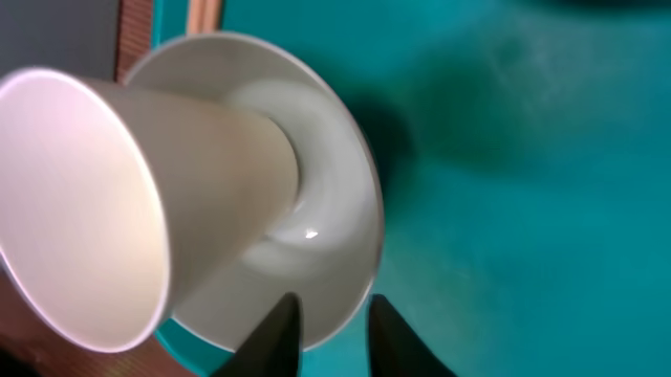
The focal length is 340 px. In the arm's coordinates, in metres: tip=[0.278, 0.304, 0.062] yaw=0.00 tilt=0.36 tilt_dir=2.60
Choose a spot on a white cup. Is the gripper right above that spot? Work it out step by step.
White cup: at (150, 174)
Spot straight below the gripper: (361, 260)
Offset right in the image: about -0.033 m
Offset up in the image: about 0.042 m
Image right, in the arm's axes = (cos(yaw), sin(yaw)) = (cos(0.00), sin(0.00)) = (1.000, 0.000)
Image up, in the arm's axes = (-sin(yaw), cos(yaw)) = (0.000, 1.000)
Move = offset right * image right + offset up * image up = -0.033 * (1.000, 0.000) + 0.042 * (0.000, 1.000) = (-0.033, 0.042) m
Goal = tip + move = (0.278, 0.304) + (-0.033, 0.042) = (0.245, 0.346) m
Distance to move = sqrt((-0.033)^2 + 0.042^2) = 0.053 m
Lined up (within 0.02 m)? 0.053 >= 0.02, so no
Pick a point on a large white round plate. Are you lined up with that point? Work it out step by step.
Large white round plate: at (316, 258)
Spot straight below the gripper: (361, 260)
Offset right in the image: about -0.026 m
Offset up in the image: about -0.012 m
Image right, in the arm's axes = (cos(yaw), sin(yaw)) = (cos(0.00), sin(0.00)) = (1.000, 0.000)
Image up, in the arm's axes = (-sin(yaw), cos(yaw)) = (0.000, 1.000)
Move = offset right * image right + offset up * image up = -0.026 * (1.000, 0.000) + (-0.012) * (0.000, 1.000) = (-0.026, -0.012) m
Goal = tip + move = (0.278, 0.304) + (-0.026, -0.012) = (0.252, 0.292) m
Distance to move = sqrt((-0.026)^2 + (-0.012)^2) = 0.029 m
Lined up (within 0.02 m)? 0.029 >= 0.02, so no
